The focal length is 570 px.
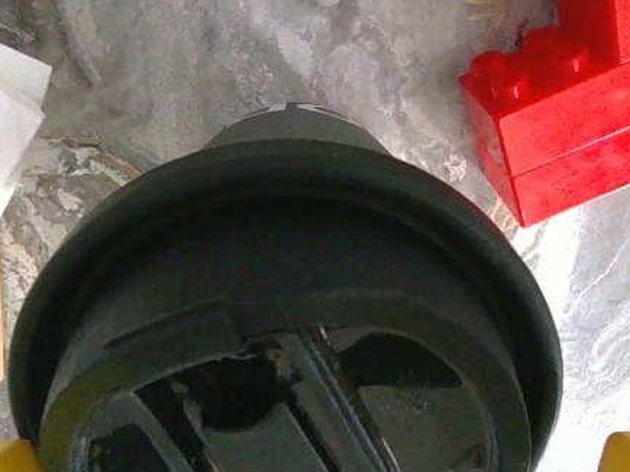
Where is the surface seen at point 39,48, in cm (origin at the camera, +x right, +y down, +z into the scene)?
(-8.3, -5.7, 17.2)

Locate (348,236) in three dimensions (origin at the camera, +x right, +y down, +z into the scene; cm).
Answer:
(0.4, 0.0, 7.4)

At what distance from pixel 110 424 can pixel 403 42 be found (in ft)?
0.459

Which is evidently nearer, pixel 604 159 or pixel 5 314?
pixel 604 159

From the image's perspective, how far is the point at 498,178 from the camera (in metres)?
0.168

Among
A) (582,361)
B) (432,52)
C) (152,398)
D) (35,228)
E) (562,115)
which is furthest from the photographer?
(582,361)

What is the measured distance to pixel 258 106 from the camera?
0.180 meters

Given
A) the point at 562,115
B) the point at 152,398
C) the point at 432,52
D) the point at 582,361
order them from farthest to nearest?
the point at 582,361, the point at 432,52, the point at 562,115, the point at 152,398

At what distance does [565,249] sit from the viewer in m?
0.203

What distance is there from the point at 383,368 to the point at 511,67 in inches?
4.39

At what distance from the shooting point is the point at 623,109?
0.146 m

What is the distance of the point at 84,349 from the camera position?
7.1 cm

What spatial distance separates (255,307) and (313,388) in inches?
0.61

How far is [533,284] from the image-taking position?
84mm

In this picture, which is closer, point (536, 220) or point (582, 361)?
point (536, 220)

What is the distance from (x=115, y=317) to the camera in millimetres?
71

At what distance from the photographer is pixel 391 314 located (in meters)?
0.068

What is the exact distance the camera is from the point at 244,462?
0.078 metres

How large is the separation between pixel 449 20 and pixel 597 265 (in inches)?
4.10

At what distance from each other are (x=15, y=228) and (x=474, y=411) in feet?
0.572

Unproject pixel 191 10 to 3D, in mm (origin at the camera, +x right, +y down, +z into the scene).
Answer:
(-36, -67, 168)

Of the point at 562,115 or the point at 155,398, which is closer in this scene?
the point at 155,398
